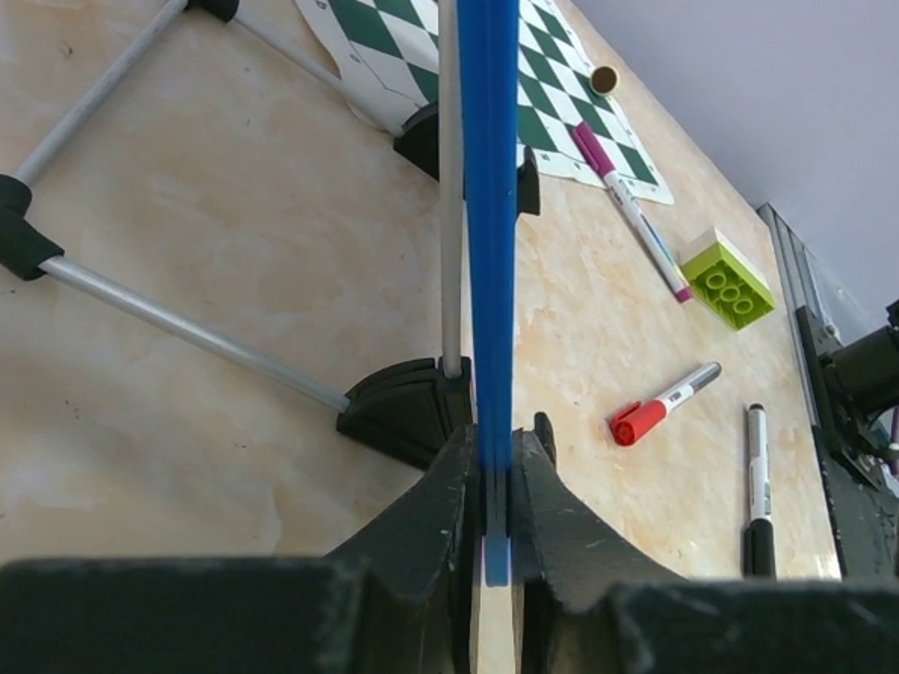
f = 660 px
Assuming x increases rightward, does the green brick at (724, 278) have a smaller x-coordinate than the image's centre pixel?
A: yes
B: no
B
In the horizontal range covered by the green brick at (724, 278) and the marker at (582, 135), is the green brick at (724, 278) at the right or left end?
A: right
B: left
A
